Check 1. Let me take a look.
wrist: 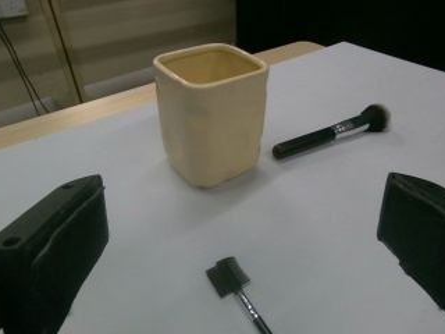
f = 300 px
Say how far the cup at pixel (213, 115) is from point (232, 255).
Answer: 110 millimeters
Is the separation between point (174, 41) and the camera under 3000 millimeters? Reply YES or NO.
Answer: YES
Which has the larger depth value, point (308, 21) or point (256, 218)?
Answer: point (308, 21)
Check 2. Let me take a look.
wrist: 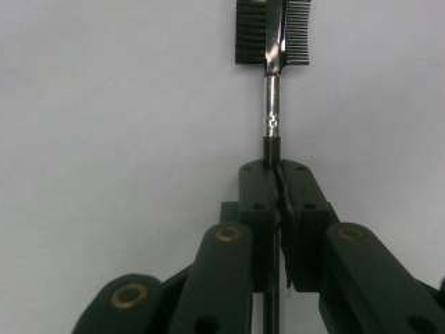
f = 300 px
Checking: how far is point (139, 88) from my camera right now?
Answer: 108 millimeters
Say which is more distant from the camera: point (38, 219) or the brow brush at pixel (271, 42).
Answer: point (38, 219)
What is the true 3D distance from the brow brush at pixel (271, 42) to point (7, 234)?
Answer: 110 millimeters
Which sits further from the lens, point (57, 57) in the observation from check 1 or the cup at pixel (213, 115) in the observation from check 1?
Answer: point (57, 57) in the observation from check 1
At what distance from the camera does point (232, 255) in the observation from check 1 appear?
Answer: 237 millimeters
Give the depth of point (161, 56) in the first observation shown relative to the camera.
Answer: 263 millimeters
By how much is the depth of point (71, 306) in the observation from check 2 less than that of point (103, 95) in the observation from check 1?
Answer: 1394 millimeters
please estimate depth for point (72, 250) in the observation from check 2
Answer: 111 millimeters
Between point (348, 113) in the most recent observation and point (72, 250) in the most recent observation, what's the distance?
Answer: 112 millimeters
